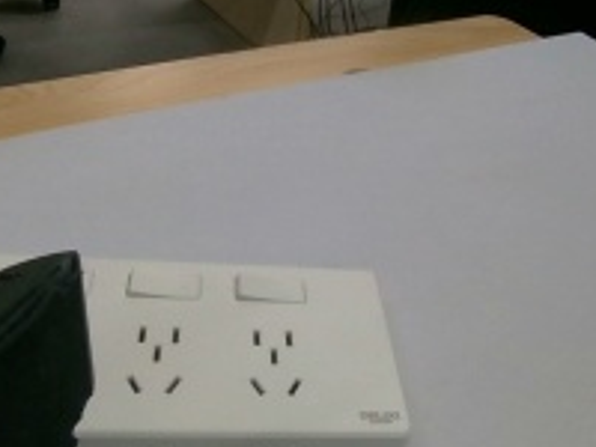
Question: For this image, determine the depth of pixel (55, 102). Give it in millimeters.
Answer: 452 mm.

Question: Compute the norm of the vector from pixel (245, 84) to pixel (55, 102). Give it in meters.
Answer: ~0.141 m

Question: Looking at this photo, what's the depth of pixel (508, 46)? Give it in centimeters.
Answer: Maybe 58.8 cm.

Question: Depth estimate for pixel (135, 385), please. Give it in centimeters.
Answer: I'd say 23.1 cm.

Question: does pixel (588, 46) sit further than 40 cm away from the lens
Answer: Yes

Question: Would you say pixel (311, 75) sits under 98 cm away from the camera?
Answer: Yes

